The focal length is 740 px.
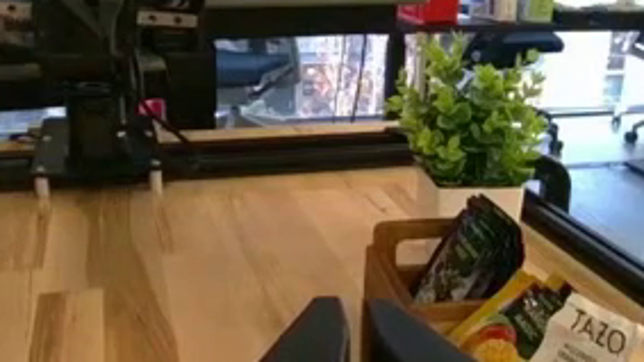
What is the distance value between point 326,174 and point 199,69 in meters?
0.364

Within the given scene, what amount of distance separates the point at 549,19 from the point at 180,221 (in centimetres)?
242.2

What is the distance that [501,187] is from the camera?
53.8cm

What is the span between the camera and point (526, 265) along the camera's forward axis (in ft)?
1.890

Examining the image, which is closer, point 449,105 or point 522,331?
point 522,331

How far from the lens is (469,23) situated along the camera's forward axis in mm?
2775

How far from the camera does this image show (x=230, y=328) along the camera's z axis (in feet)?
1.554

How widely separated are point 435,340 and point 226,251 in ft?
1.648

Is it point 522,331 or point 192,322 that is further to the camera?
point 192,322

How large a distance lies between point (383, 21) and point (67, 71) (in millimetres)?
675

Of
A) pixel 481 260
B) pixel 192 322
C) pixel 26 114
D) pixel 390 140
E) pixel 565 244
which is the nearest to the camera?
pixel 481 260

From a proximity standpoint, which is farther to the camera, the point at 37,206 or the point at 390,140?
the point at 390,140

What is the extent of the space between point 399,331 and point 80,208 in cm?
61.0

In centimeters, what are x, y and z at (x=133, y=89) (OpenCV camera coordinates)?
(-18.0, -8.6, 69.9)

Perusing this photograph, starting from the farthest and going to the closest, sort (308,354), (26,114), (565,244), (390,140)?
1. (26,114)
2. (390,140)
3. (565,244)
4. (308,354)

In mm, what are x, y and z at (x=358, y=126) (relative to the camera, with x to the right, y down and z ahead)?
(45, -68, 934)

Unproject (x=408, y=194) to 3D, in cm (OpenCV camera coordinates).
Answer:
(8.3, 1.4, 72.4)

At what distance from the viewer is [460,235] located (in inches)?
17.64

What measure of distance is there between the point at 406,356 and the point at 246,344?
38.6cm

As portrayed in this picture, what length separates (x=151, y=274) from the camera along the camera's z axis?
1.780 ft

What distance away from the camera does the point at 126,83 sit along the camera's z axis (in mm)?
691

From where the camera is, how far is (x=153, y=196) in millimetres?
690

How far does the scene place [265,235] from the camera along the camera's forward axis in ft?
2.018
